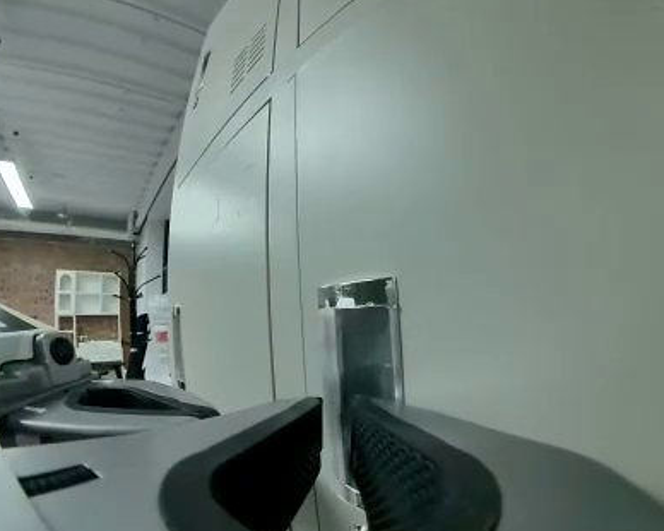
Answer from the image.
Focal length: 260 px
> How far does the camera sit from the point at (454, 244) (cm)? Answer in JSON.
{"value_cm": 7.7}
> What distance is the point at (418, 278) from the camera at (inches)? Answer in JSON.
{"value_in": 3.4}
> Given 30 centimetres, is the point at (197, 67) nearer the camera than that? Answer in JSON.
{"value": false}
